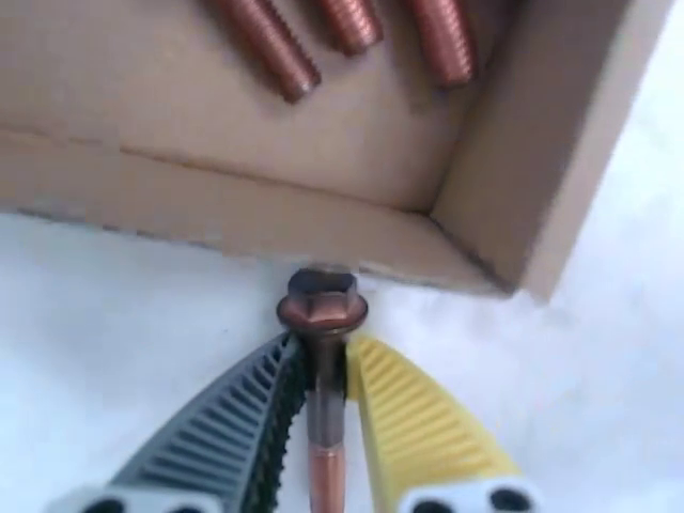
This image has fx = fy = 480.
So how far is the cardboard box seen at x=556, y=139 from the bolt seen at x=322, y=310? Tell me briefly.
Roughly 0.06 m in a straight line.
What is the distance between the camera and the bolt seen at x=322, y=310? Tell me briefly.
Estimated at 0.11 m.
Using depth, how far is the surface at x=45, y=364 from the surface at x=615, y=188? Tell me briefly.
Just about 0.15 m.
